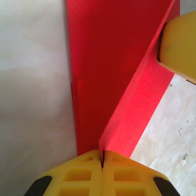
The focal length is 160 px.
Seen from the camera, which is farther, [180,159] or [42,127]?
[180,159]

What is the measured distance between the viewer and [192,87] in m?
0.157

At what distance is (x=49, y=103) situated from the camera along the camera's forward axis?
74 millimetres

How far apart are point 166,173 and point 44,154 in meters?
0.126

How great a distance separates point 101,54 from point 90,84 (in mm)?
15

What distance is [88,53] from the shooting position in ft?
0.238

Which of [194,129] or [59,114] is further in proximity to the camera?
[194,129]

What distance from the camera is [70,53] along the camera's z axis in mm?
74

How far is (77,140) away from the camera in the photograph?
8.5cm

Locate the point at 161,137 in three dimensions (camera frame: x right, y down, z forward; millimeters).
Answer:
(53, 34, 136)

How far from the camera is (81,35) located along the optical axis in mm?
71

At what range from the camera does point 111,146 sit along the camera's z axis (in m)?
0.099

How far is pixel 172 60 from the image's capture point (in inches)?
2.12

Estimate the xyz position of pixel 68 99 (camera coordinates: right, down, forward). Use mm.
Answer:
(-14, 1, 79)

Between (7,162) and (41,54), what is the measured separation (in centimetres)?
4.6

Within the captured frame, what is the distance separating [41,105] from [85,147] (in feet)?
0.103

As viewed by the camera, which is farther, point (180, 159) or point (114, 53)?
point (180, 159)

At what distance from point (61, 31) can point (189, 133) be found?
6.39 inches

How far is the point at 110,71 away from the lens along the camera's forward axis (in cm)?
7.4

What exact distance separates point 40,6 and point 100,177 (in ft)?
0.235

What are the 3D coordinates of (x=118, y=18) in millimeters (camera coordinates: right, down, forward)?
(9, -34, 69)
